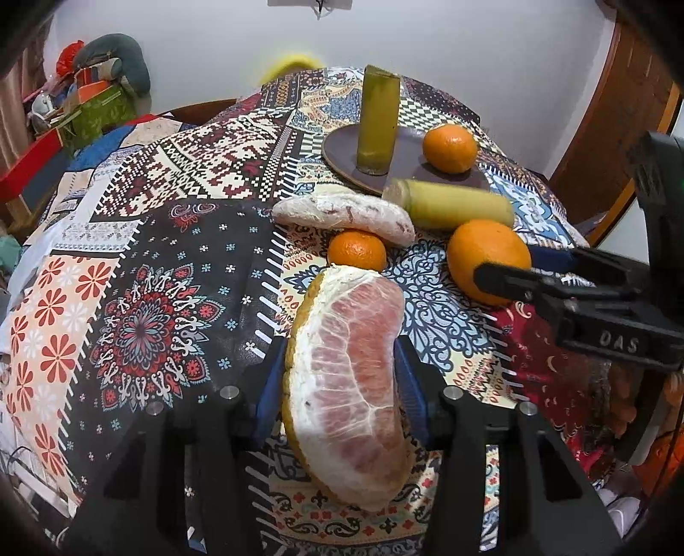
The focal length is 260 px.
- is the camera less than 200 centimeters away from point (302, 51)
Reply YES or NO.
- YES
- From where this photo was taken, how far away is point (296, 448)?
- 7.9 centimeters
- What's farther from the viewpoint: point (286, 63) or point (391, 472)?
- Point (286, 63)
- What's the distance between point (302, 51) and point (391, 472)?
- 154.0 centimeters
